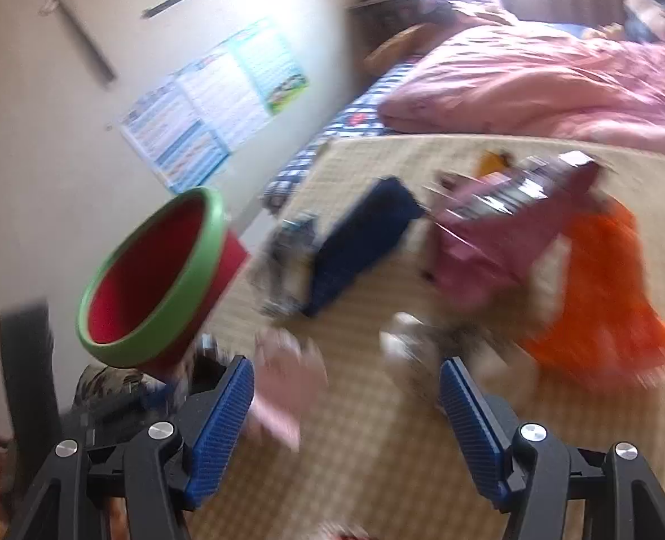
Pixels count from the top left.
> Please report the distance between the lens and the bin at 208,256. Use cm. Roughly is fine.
~31 cm
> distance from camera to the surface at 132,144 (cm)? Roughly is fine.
~133 cm
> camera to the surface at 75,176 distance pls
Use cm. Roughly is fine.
~116 cm
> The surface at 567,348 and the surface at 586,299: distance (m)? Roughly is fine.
~0.03 m
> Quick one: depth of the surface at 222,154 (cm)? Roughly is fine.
~172 cm
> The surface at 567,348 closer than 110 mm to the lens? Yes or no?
no
